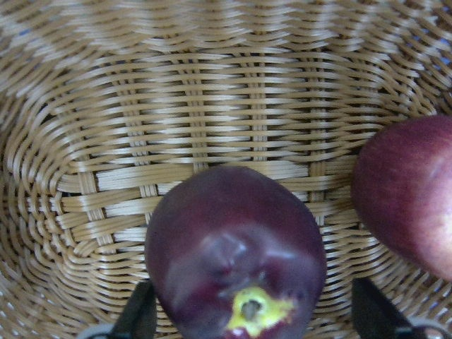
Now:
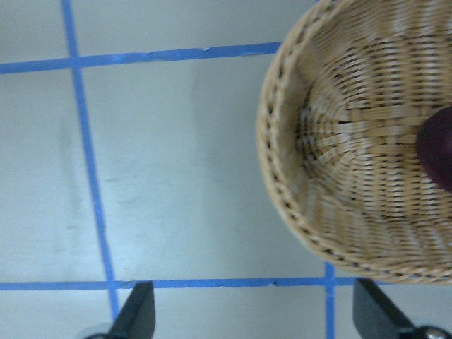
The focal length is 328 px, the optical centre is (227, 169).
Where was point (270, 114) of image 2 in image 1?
out of view
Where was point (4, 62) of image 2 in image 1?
out of view
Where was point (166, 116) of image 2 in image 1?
out of view
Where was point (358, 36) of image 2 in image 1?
[54, 53]
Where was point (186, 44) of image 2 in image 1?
out of view
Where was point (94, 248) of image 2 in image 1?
out of view
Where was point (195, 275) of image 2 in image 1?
out of view
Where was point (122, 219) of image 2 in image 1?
out of view
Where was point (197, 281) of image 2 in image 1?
out of view
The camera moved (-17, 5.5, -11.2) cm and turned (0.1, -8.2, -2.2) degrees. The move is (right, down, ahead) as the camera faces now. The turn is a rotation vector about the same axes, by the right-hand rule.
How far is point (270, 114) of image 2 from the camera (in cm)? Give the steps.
Match in image 1: out of view, so can't triangulate
Depth ≈ 25.2 cm
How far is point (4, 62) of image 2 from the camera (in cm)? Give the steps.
Match in image 1: out of view, so can't triangulate
Depth ≈ 31.9 cm
